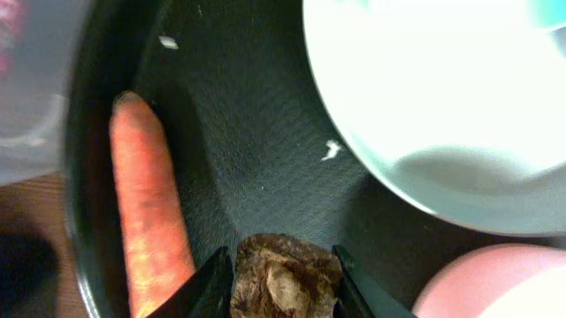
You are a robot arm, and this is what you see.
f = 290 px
Judge whether the surface at x=42, y=42 lies more than 30 centimetres away from the camera. Reply YES or NO.
NO

What's the depth to the surface at x=17, y=272 in cm? Round it. Write numbers in words.
thirteen centimetres

How far away does the surface at x=262, y=49 sit from the point where this was shot in cm? Round it. Write numbers in words.
thirteen centimetres

Say the depth of the surface at x=19, y=280. I need it in cm. Round it. Write numbers in words.
thirteen centimetres

Can you tell how far the surface at x=340, y=241 is from the camera in cm? Round it. Write numbers in words.
fourteen centimetres

